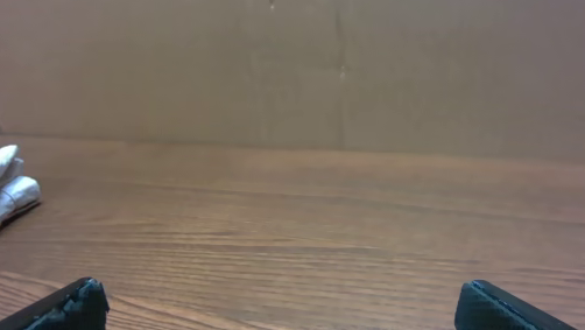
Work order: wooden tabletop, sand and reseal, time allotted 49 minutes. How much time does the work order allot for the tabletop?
49 minutes
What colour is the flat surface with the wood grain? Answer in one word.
Brown
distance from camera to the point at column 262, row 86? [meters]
0.631 meters
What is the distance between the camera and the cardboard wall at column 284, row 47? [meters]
0.591 meters
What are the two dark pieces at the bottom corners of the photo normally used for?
They are gripper fingers, used for grasping and holding objects.
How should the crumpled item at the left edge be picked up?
Pinch it gently.
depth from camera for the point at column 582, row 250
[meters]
0.380 meters
